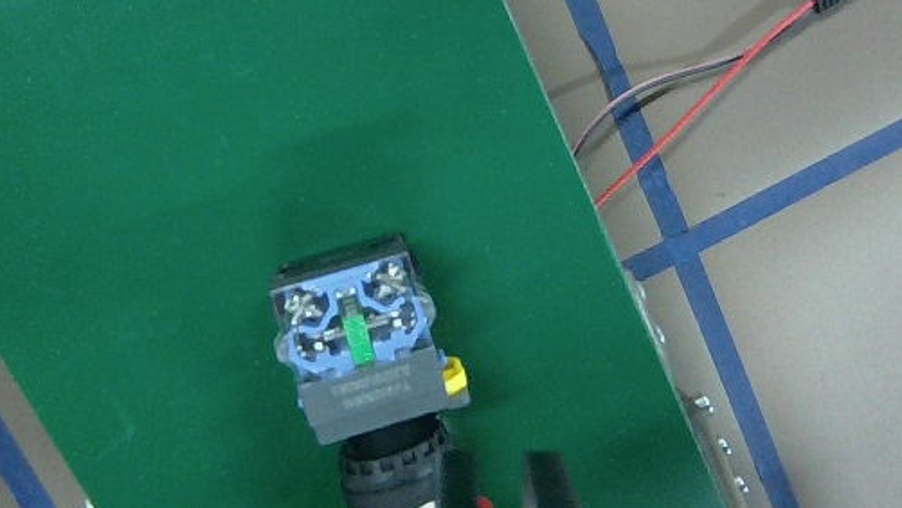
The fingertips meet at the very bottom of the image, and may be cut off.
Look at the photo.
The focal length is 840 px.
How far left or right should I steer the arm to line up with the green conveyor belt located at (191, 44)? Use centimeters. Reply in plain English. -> Seen from the wrist camera, the green conveyor belt located at (191, 44) is offset from the fingertips by 7.1 centimeters left.
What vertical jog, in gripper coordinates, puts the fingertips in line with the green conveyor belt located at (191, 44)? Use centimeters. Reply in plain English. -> For the arm to point straight at the green conveyor belt located at (191, 44), its up/down shift in the tool frame is 9.0 centimeters up.
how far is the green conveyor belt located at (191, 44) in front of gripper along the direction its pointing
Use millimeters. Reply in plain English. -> Along the tool axis, the green conveyor belt located at (191, 44) sits beyond the tool tip by 50 millimeters.
